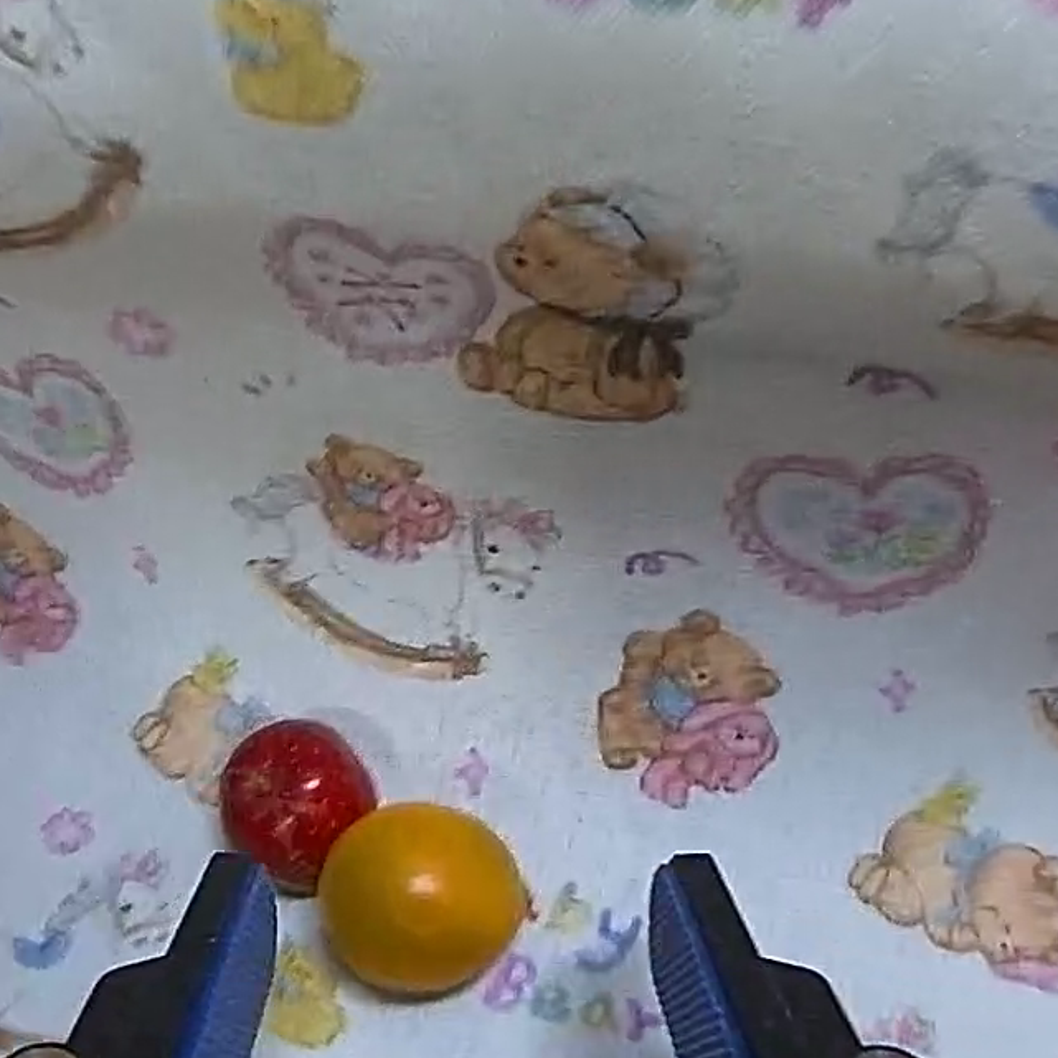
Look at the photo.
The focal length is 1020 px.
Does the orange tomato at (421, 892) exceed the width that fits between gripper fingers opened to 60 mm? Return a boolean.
False

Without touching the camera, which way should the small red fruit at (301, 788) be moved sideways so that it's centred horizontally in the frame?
Right.

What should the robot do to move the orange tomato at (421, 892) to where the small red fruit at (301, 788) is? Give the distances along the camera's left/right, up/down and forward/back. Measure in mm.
Left by 19 mm, up by 13 mm, forward by 15 mm.

